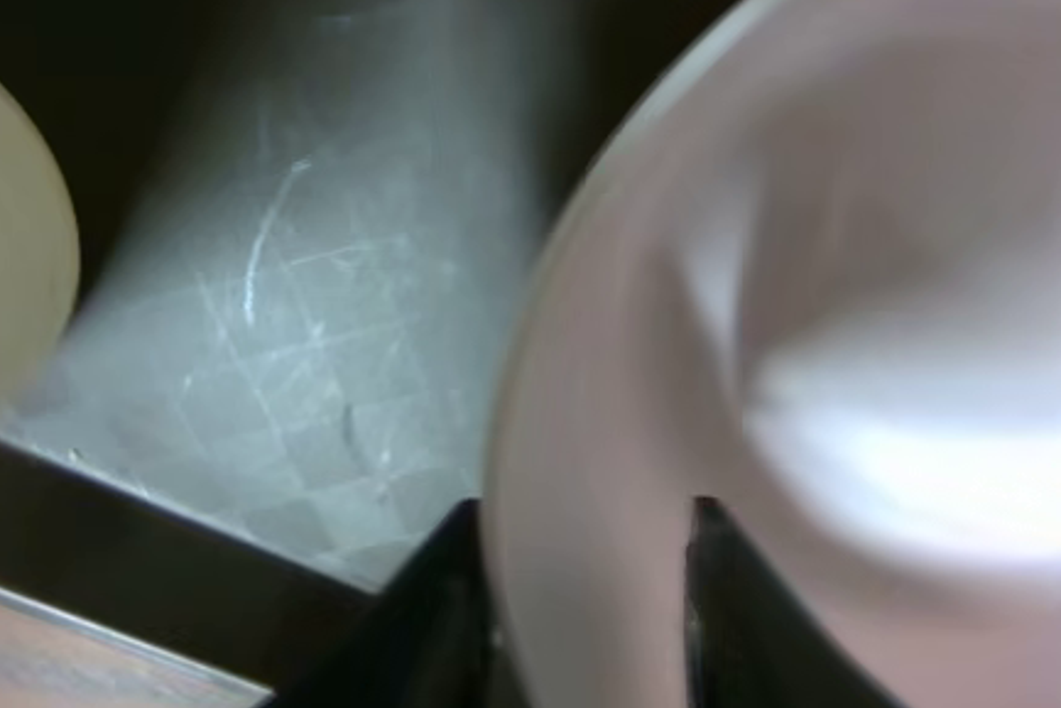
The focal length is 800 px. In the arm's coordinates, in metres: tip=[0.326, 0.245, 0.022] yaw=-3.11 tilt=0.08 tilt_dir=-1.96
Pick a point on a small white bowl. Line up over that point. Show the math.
Small white bowl: at (978, 282)
Going straight down, the gripper lands at: (573, 473)
Gap right in the picture ≈ 0.053 m
Gap up in the picture ≈ 0.029 m
Picture right, in the arm's axes = (cos(yaw), sin(yaw)) = (cos(-3.11), sin(-3.11)) = (-1.000, -0.032)
Picture up, in the arm's axes = (-sin(yaw), cos(yaw)) = (0.032, -1.000)
Move = gap right × picture right + gap up × picture up = 0.053 × (-1.000, -0.032) + 0.029 × (0.032, -1.000) = (-0.052, -0.031) m
Goal = tip + move = (0.326, 0.245) + (-0.052, -0.031) = (0.274, 0.214) m
Length of the move = √((-0.052)² + (-0.031)²) = 0.061 m
Lined up already (within 0.02 m)? 0.061 ≥ 0.02, so no
